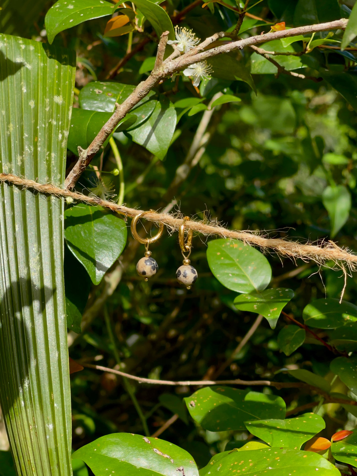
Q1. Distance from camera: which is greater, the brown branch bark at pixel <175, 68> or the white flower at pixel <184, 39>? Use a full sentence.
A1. Out of the brown branch bark at pixel <175, 68> and the white flower at pixel <184, 39>, the one further from the camera is the white flower.

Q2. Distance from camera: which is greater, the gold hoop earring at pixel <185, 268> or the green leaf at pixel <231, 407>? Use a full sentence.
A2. Out of the gold hoop earring at pixel <185, 268> and the green leaf at pixel <231, 407>, the one further from the camera is the green leaf.

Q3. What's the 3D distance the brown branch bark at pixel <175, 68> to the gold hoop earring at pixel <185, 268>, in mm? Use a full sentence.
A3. The Euclidean distance from the brown branch bark at pixel <175, 68> to the gold hoop earring at pixel <185, 268> measures 72 mm.

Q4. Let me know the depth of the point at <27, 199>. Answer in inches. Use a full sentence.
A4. From the lens, the point at <27, 199> is about 8.2 in away.

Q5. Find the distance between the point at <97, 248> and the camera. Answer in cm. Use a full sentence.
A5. The point at <97, 248> sits 21.3 cm from the camera.

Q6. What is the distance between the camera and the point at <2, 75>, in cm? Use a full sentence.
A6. The distance between the lens and the point at <2, 75> is 21.2 cm.

